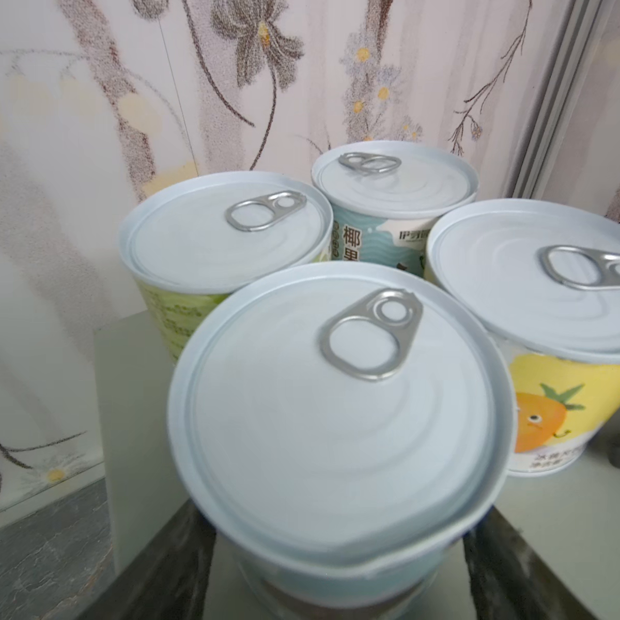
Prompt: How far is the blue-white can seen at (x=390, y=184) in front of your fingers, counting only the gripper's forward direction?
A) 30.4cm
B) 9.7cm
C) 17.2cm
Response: B

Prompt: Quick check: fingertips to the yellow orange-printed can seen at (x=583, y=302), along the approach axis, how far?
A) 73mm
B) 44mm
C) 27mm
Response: C

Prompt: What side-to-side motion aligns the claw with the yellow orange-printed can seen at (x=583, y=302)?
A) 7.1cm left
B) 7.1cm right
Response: B

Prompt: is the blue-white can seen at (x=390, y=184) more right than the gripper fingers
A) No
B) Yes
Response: B

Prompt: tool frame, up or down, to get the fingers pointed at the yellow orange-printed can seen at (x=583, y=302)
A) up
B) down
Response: A

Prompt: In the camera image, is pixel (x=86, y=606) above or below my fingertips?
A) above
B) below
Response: B

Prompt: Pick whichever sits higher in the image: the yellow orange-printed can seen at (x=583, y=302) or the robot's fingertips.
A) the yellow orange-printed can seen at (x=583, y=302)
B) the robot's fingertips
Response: A

